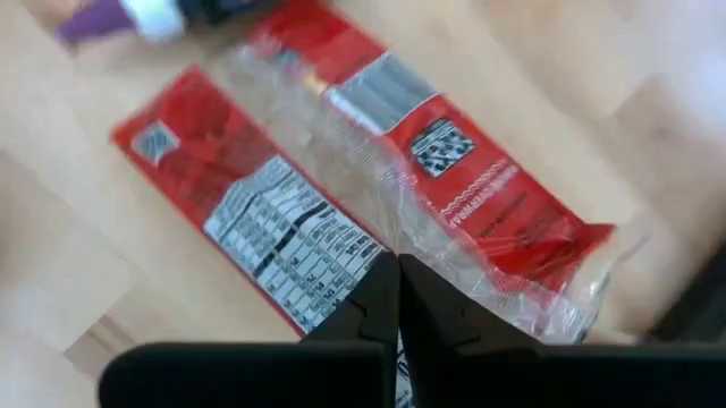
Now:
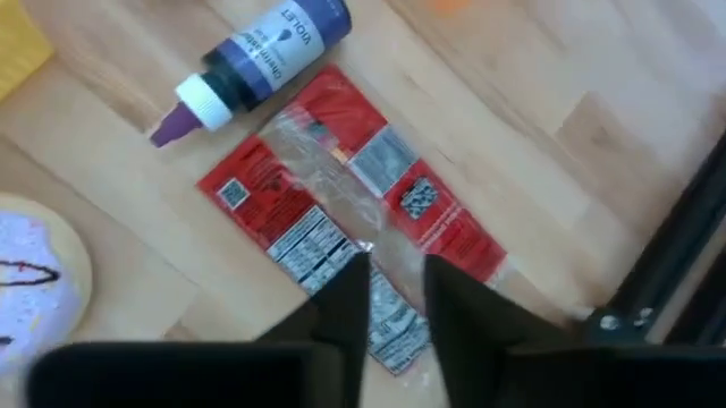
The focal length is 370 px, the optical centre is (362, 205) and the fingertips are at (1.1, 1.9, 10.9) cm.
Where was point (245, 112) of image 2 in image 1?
[207, 25]
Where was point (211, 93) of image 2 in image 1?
out of view
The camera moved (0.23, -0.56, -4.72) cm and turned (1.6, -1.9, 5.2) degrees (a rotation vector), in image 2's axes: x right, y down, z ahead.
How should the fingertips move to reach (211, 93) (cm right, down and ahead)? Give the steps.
Match in image 1: out of view, so can't triangulate
Estimated depth ~ 18.1 cm
Right of the camera = (x - centre x) * depth / focal length = (211 - 362) * 18.1 / 370 = -7.4 cm
Down from the camera = (y - centre y) * depth / focal length = (93 - 205) * 18.1 / 370 = -5.5 cm
From the fingertips = (right, down, depth) - fingertips = (-7.4, -5.5, 18.1) - (1.1, 1.9, 10.9) = (-8.5, -7.4, 7.2) cm
Would the fingertips close on that exact spot? no
